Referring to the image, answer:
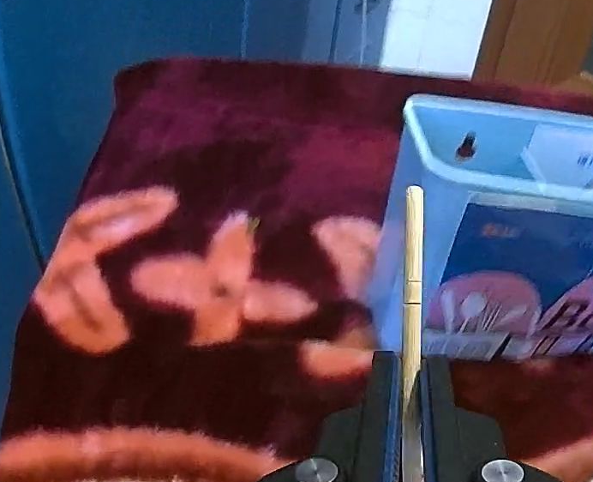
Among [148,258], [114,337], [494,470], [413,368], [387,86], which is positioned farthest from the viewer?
[387,86]

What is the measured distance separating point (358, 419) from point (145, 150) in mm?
315

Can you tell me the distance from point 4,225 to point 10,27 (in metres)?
0.22

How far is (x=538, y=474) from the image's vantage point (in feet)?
0.24

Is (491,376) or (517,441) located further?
(491,376)

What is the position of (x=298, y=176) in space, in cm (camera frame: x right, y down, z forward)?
(0.1, -4.4, 36.0)

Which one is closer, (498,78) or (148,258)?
(148,258)

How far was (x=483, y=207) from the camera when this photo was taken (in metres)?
0.18

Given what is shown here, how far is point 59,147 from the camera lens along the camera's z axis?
1.914ft

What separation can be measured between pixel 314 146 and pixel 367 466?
32.5 centimetres

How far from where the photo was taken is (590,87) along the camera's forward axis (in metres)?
1.28

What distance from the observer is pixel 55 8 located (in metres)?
0.49

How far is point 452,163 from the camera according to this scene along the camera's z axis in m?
0.25

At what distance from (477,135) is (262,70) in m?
0.29

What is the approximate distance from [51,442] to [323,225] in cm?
20.0

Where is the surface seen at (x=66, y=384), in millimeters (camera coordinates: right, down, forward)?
(-115, 68, 236)

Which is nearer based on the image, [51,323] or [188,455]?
[188,455]

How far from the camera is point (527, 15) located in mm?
1248

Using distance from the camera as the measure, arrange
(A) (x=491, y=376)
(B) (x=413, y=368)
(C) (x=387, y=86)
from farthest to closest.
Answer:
(C) (x=387, y=86), (A) (x=491, y=376), (B) (x=413, y=368)

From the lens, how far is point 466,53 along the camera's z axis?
1436 mm

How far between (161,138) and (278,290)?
165mm

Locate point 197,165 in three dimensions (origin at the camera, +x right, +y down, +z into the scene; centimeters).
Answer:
(-7.0, -5.2, 36.4)

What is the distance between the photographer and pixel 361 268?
11.95 inches
